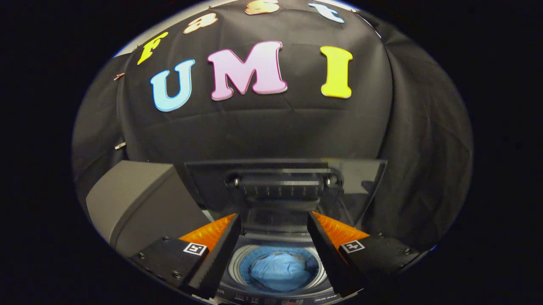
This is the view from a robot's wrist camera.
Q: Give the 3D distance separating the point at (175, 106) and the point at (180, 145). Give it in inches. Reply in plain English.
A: From the point at (175, 106) to the point at (180, 145) it is 11.0 inches.
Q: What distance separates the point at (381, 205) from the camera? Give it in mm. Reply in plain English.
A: From the viewpoint of this photo, the point at (381, 205) is 706 millimetres away.
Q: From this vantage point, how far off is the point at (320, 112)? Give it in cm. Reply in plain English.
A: The range from the camera to the point at (320, 112) is 61.1 centimetres.
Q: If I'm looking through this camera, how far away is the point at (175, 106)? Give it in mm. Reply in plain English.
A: Relative to the camera, the point at (175, 106) sits at a depth of 572 millimetres.
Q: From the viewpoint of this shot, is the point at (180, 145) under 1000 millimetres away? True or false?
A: True.
